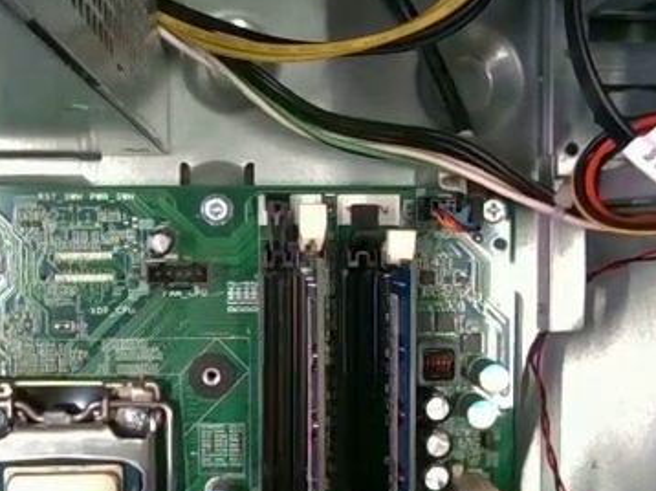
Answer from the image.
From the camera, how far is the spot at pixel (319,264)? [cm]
18.3
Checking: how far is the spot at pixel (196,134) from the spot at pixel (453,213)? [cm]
7.2
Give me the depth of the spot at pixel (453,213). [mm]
185
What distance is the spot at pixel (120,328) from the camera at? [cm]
18.6
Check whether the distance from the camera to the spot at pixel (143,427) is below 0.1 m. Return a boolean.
false
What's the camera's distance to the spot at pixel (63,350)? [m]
0.184
